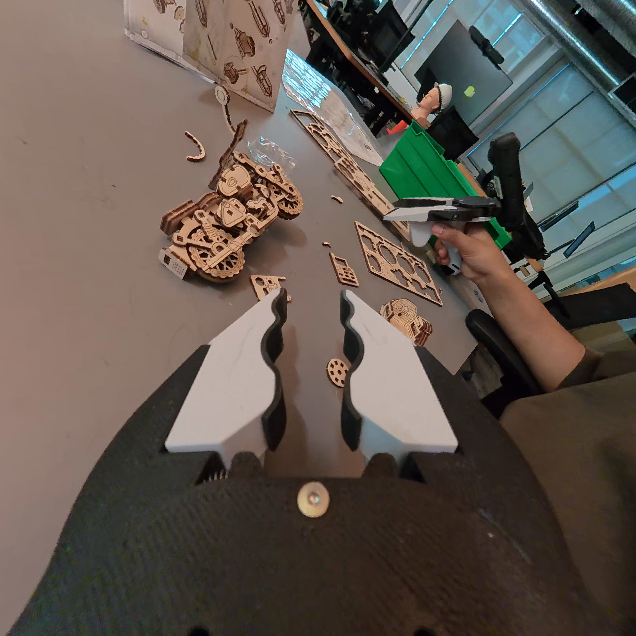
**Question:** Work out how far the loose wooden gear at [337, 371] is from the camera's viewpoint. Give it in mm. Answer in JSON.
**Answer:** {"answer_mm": 199}

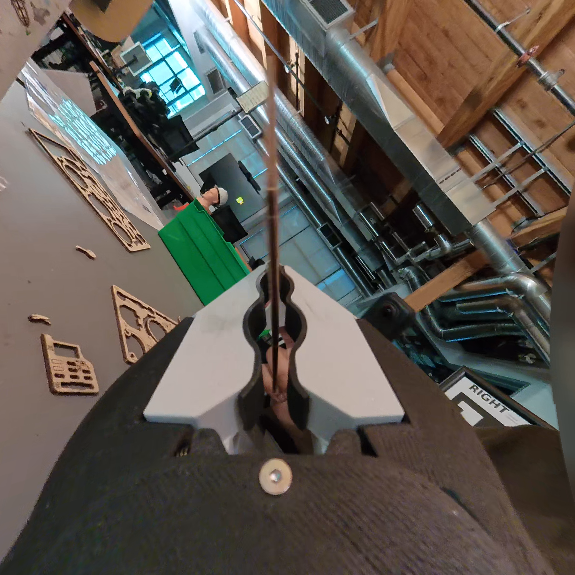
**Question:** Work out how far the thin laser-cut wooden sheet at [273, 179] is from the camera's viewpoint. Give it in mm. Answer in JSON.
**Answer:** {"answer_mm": 73}

